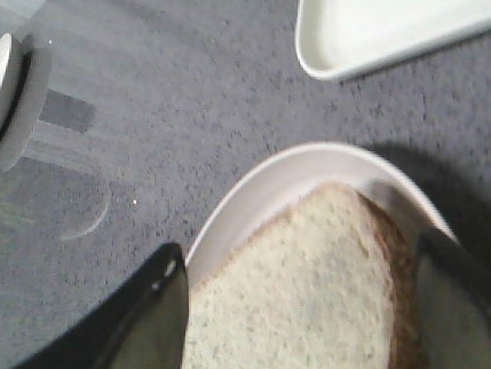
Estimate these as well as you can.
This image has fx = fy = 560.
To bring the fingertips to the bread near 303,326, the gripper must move 0 millimeters to the left, 53 millimeters down and 49 millimeters forward.
